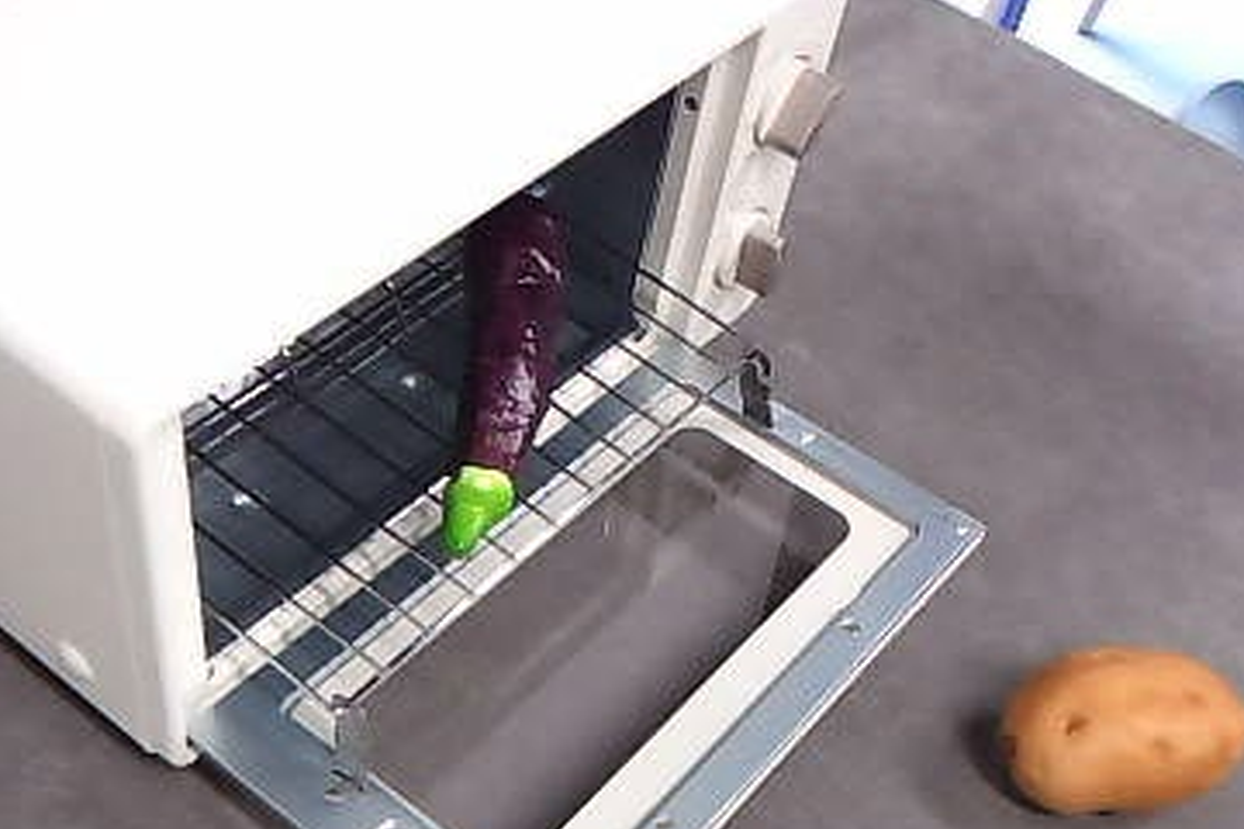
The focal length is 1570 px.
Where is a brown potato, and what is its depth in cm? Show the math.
Pixel: (1124, 727)
Edge pixels: (1126, 647), (1126, 813)
Size in pixels = 813 - 647 = 166 px
True size: about 6.3 cm
Depth = focal length * true size / size in pixels = 1570 * 6.3 / 166 = 59.6 cm
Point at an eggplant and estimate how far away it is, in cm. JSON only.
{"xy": [506, 367], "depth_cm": 56.8}
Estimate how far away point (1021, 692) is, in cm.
61.0
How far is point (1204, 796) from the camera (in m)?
0.632
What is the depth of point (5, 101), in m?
0.479
